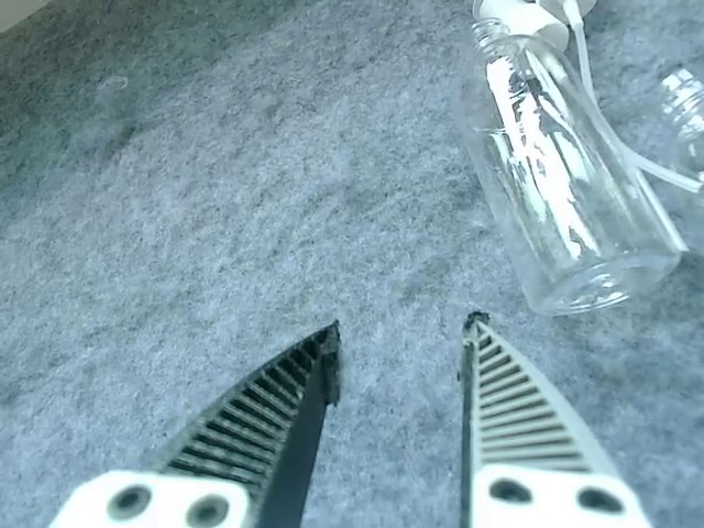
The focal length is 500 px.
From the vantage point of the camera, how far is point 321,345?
0.126 meters

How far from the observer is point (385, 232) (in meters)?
0.194

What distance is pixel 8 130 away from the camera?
0.314 meters

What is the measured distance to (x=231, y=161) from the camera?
236 mm

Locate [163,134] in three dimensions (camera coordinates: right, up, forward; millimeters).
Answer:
(-99, 68, 262)

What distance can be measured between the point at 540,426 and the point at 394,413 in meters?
0.086

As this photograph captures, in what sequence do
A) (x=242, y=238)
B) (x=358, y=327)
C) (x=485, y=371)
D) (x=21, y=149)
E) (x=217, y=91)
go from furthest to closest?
1. (x=21, y=149)
2. (x=217, y=91)
3. (x=242, y=238)
4. (x=358, y=327)
5. (x=485, y=371)

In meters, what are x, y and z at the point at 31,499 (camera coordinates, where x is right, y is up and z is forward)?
(-0.129, -0.095, 0.199)

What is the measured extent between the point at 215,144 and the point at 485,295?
0.152 metres

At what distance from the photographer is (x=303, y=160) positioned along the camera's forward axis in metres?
0.222

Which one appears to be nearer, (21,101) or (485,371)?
(485,371)

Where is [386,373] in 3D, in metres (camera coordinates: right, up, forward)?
(0.012, -0.037, 0.172)

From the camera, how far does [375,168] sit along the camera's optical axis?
8.16 inches

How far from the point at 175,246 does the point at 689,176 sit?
0.667ft

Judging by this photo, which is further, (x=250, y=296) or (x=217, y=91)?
(x=217, y=91)

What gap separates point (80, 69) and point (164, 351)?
212 mm

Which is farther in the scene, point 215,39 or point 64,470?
point 215,39

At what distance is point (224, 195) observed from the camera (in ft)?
0.752

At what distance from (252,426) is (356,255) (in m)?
0.106

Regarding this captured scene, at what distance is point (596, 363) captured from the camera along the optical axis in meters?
0.152

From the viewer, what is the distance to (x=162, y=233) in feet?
0.763

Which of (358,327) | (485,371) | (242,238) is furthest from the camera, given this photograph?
(242,238)
